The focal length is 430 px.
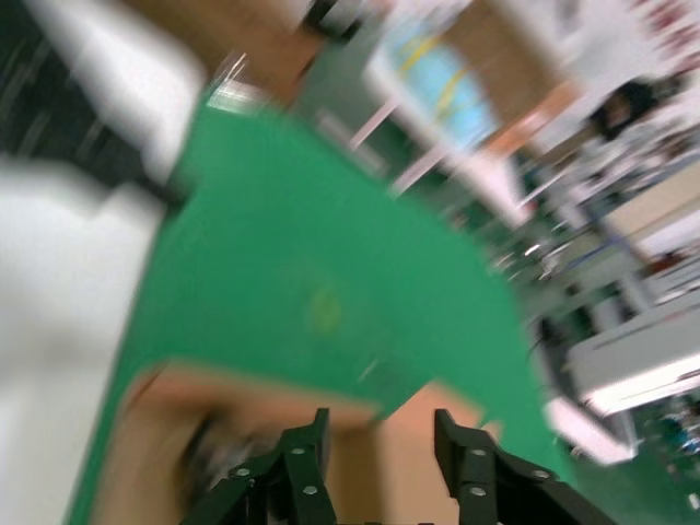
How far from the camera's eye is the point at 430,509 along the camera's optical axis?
35.3cm

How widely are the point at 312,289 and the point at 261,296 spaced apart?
65 millimetres

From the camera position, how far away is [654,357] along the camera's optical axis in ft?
5.804

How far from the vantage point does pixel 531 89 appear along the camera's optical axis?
1.190 metres

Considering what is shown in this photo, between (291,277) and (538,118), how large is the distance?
1.133 meters

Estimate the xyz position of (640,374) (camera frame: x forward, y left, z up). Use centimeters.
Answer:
(178.1, -121.0, -46.1)

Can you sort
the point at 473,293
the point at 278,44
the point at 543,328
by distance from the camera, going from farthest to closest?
1. the point at 543,328
2. the point at 278,44
3. the point at 473,293

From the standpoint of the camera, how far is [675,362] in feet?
5.575

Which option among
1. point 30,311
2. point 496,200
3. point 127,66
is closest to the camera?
point 30,311

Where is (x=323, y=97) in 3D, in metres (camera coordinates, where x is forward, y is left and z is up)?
(2.495, 0.170, 0.975)

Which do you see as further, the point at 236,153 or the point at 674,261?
the point at 674,261

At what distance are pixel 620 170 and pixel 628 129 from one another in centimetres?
36.5

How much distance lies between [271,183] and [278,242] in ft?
0.285

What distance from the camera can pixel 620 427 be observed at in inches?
80.99

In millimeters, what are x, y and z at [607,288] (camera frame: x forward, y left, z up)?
(4487, -2693, -245)

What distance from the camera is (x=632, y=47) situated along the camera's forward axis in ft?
15.062

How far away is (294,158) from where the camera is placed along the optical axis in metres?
0.558

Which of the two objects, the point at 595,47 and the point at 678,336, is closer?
the point at 678,336

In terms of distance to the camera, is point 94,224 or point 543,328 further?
point 543,328

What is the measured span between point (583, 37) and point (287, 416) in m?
5.570

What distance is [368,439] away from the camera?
0.345 meters

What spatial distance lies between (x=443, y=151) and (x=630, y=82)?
4.840 meters

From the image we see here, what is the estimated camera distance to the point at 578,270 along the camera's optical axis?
409.6 centimetres
